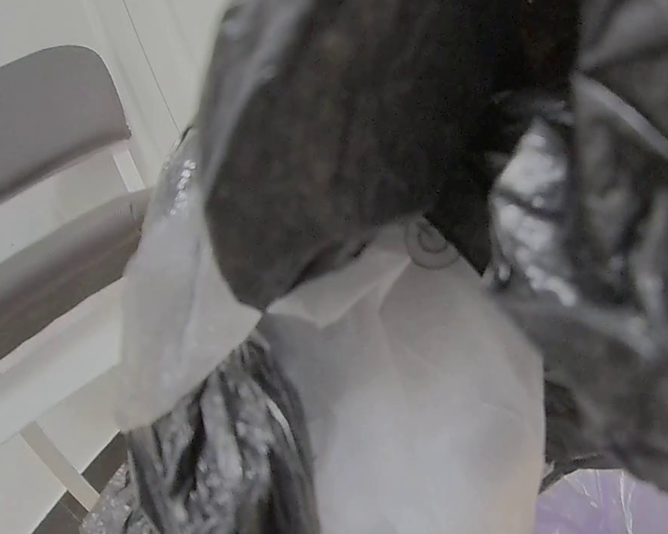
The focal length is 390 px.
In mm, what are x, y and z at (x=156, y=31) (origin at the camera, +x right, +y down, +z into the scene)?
(-272, -359, 551)

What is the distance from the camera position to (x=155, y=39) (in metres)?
0.556

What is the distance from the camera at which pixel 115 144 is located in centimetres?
58.2

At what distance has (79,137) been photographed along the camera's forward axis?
539mm

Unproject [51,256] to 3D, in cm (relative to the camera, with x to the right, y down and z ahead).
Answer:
(-17.1, -1.3, 22.0)

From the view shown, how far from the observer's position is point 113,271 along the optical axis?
252mm

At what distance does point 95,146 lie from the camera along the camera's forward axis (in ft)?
1.842

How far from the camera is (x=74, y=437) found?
31.69 inches

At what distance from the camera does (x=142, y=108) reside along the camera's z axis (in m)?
0.598

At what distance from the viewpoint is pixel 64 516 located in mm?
685

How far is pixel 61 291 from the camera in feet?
0.750
